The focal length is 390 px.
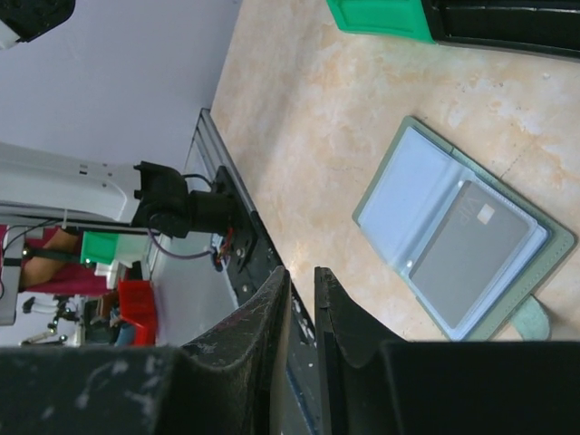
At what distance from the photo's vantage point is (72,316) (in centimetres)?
293.9

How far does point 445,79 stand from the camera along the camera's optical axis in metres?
0.28

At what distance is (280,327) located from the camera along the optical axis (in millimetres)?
103

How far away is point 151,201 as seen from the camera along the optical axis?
0.52 m

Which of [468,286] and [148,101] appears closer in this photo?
[468,286]

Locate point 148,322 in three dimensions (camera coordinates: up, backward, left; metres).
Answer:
(-0.251, -0.956, 0.338)

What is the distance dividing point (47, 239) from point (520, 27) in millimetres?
1641

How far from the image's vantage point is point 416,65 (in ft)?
1.02

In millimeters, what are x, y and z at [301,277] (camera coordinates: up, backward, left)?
(-67, -437, -13)

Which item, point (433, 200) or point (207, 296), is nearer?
point (433, 200)

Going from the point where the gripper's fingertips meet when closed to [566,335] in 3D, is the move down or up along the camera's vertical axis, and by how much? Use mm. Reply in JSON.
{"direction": "down", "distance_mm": 42}

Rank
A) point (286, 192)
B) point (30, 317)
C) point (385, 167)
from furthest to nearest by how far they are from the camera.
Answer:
point (30, 317) → point (286, 192) → point (385, 167)

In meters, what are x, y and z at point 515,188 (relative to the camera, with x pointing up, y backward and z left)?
(0.018, -0.231, -0.138)

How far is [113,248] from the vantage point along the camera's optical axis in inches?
44.33

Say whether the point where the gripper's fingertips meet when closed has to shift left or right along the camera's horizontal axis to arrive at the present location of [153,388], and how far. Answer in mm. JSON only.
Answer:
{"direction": "left", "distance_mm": 16}

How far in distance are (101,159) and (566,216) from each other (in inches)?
32.35

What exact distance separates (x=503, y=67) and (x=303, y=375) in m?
0.33

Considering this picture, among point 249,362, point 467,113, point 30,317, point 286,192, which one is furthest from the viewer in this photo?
point 30,317

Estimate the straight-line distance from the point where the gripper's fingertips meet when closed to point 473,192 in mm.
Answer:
155

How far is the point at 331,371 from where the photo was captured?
6.7 centimetres

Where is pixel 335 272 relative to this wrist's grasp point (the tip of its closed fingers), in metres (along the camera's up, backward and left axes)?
(-0.032, -0.233, -0.040)

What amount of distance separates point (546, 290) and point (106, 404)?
0.786 ft

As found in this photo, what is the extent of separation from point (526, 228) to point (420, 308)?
0.10 m

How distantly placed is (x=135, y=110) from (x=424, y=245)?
68.2cm

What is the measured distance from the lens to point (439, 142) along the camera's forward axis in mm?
282

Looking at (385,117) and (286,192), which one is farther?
(286,192)

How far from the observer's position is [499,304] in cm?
22.9
